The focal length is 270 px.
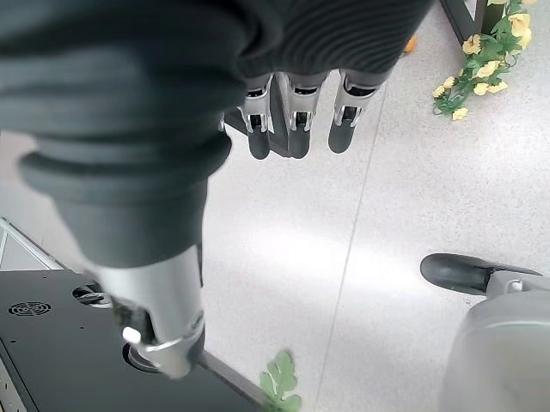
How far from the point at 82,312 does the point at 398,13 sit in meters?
0.914

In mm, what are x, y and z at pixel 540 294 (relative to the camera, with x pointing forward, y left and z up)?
(197, -203, -55)

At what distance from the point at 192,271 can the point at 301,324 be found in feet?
1.967

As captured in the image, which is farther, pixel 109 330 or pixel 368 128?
pixel 109 330

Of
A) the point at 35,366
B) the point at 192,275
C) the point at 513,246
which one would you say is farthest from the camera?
the point at 35,366

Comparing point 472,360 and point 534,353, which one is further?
point 472,360

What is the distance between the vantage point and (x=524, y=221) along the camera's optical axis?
45.9 centimetres

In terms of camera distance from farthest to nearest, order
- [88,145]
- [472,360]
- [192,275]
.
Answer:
[472,360]
[192,275]
[88,145]

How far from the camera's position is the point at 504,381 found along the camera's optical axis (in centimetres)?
16.3

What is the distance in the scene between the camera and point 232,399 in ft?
1.926

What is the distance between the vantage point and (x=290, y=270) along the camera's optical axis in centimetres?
64.9

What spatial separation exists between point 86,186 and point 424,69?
2.253 ft

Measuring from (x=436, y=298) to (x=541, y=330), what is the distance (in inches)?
15.06

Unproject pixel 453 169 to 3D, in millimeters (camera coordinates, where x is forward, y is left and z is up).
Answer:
(516, -361, 94)

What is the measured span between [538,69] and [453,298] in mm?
427

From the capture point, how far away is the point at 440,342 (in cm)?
49.5

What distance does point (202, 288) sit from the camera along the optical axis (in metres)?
0.771

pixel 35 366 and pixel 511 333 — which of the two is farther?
pixel 35 366

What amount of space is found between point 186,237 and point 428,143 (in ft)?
1.990

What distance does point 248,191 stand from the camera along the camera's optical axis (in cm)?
73.8

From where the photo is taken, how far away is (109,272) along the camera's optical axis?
0.065 meters

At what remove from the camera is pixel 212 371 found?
687 mm

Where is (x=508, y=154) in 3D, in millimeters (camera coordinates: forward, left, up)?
(477, -433, 115)
